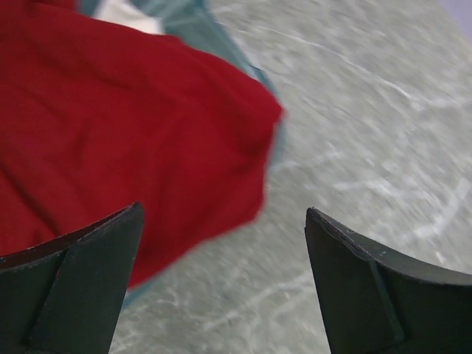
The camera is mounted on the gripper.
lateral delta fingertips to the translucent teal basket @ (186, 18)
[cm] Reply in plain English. The left/right displacement of the translucent teal basket @ (186, 18) relative to the tool tip is 5.9 cm left.
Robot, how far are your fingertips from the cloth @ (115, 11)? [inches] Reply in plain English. The cloth @ (115, 11) lies roughly 9.3 in from the fingertips.
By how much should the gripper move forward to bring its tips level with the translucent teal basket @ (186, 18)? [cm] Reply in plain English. The translucent teal basket @ (186, 18) lies ahead of the gripper tips, along the gripper axis, by 30.1 cm.
